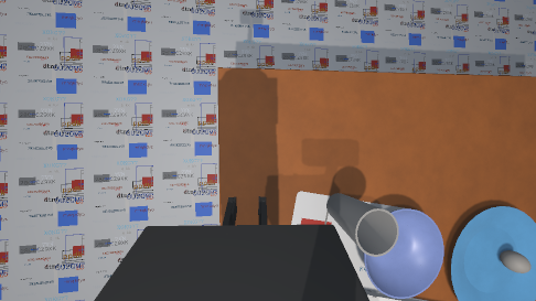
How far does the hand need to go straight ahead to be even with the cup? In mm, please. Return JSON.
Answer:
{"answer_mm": 131}
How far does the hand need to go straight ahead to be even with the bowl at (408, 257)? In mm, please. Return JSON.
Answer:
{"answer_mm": 170}
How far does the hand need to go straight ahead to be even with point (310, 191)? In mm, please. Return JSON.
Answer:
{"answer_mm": 196}
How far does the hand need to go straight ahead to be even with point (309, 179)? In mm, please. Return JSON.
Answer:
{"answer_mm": 204}
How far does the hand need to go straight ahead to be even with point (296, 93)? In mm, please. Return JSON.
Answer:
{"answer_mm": 253}
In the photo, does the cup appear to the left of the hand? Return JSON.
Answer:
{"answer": false}
